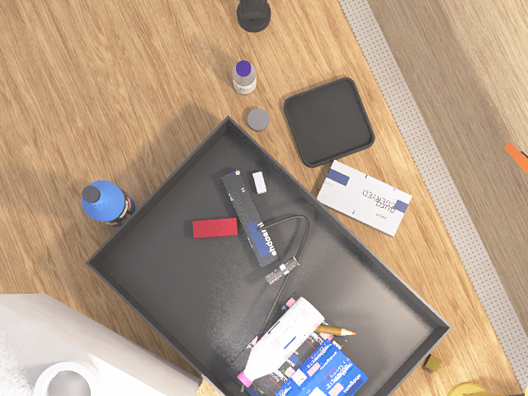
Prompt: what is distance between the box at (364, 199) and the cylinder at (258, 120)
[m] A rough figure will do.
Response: The distance from the box at (364, 199) to the cylinder at (258, 120) is 0.3 m.

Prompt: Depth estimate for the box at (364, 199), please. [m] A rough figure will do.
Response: Looking through the camera, the box at (364, 199) is about 1.9 m away.

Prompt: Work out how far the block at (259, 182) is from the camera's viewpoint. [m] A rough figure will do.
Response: From where the picture was taken, the block at (259, 182) is about 1.9 m away.

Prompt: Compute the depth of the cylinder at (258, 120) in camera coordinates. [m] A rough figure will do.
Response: The cylinder at (258, 120) appears at a camera distance of 1.9 m.

